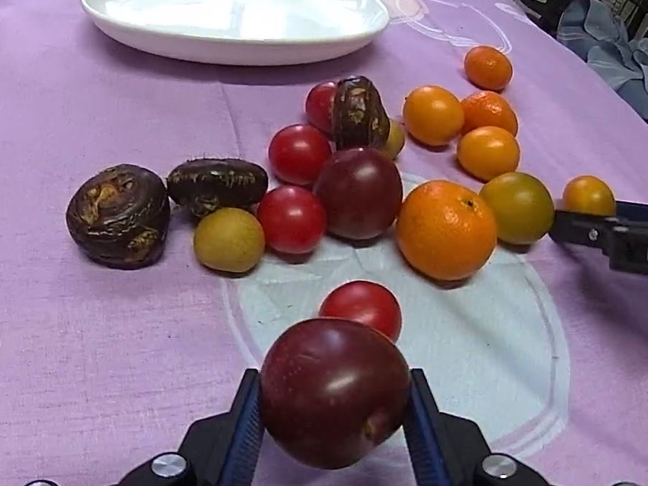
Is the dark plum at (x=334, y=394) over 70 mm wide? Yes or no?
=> no
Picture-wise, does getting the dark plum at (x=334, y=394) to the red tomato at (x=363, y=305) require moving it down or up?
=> up
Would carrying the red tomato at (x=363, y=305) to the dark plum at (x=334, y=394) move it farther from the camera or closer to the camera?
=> closer
